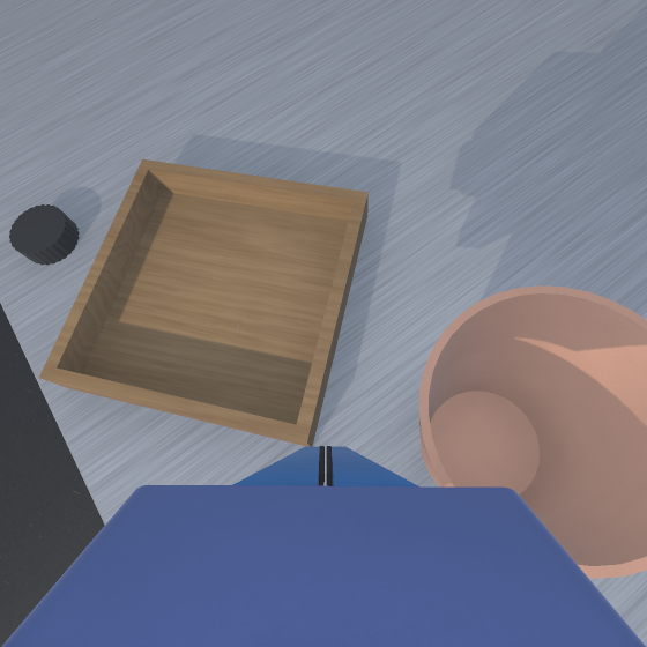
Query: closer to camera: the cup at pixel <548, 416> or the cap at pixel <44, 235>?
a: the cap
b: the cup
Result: b
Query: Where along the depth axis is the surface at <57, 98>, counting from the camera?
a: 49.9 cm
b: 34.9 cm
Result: b
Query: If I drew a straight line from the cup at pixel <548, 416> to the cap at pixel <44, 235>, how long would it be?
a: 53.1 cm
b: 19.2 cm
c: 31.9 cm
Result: c
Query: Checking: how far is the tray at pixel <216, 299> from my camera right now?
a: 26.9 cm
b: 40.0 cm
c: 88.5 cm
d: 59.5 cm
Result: a
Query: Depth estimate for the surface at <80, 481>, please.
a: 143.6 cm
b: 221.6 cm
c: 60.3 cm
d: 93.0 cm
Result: d
